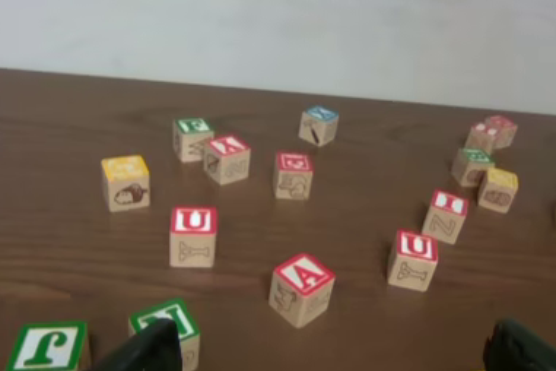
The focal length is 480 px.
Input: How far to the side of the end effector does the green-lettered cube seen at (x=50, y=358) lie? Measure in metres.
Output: left 0.133
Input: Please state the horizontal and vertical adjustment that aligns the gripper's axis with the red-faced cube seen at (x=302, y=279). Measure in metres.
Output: left 0.017, then down 0.116
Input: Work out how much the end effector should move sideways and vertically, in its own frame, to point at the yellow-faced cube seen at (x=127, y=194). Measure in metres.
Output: left 0.155, then down 0.099
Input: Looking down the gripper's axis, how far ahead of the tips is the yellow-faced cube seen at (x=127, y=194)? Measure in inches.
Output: 9.8
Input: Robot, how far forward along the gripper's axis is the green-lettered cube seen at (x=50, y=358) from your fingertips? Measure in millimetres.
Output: 92
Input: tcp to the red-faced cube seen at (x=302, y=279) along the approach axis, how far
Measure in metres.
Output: 0.169
